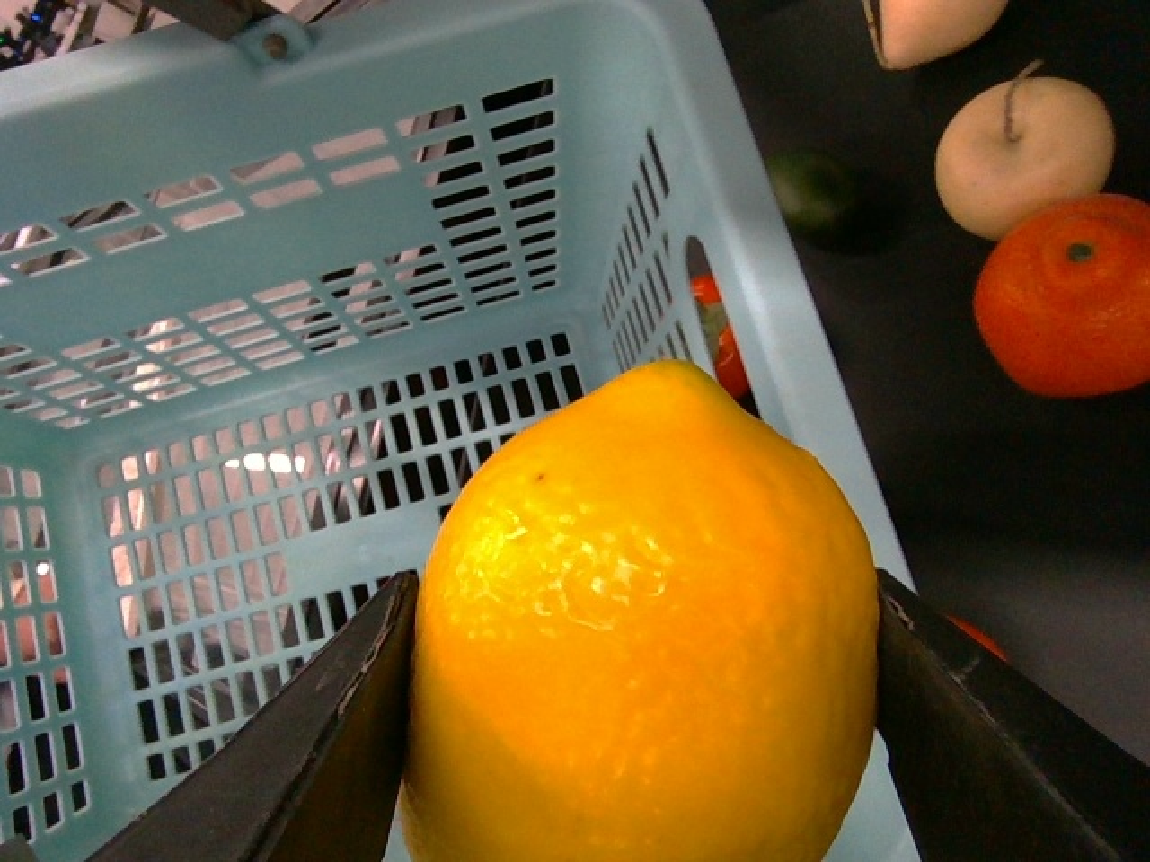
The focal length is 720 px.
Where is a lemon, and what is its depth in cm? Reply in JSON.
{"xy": [649, 611], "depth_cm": 7.6}
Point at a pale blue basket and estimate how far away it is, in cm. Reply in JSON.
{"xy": [306, 277], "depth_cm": 30.6}
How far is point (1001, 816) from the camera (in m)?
0.069
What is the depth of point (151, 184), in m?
0.235
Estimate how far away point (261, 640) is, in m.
0.387
